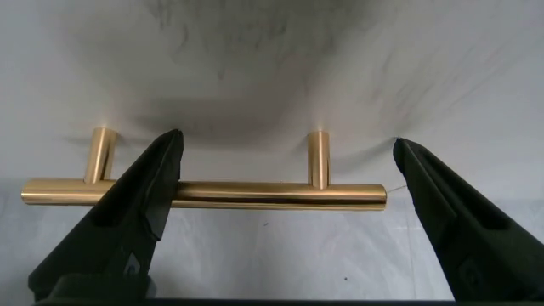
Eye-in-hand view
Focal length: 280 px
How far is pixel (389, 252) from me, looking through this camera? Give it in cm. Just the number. 48.8
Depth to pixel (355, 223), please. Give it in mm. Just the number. 498
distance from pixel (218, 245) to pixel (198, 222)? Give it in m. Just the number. 0.055
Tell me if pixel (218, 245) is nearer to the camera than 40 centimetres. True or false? False.
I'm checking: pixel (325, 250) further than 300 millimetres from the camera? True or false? True.
